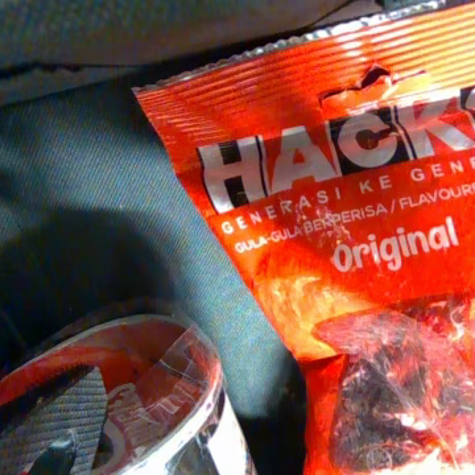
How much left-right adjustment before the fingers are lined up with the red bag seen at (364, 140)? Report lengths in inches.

Right by 0.7 in.

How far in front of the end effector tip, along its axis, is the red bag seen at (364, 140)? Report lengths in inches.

About 1.7 in.

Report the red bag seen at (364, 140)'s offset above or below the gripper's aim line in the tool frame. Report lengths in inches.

Up by 1.8 in.

